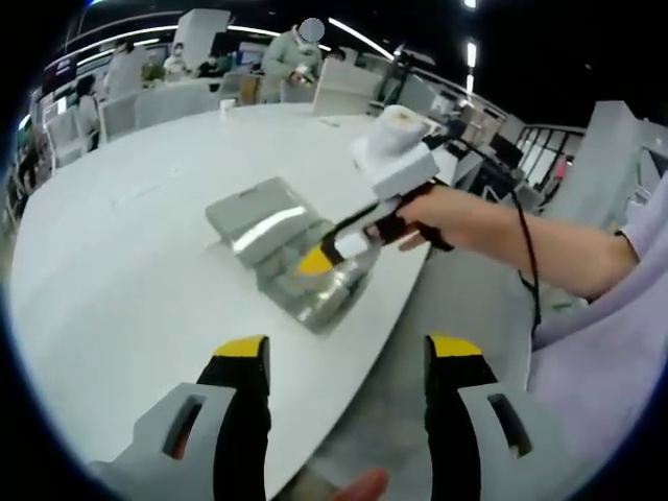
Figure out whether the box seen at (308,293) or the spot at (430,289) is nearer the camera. the box seen at (308,293)
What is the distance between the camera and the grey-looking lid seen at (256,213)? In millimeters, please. 332 millimeters
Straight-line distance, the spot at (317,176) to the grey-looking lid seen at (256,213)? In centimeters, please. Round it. 30 centimeters
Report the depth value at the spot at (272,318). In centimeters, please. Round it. 28 centimeters
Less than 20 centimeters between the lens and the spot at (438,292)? no
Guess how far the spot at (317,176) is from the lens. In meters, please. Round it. 0.59 meters
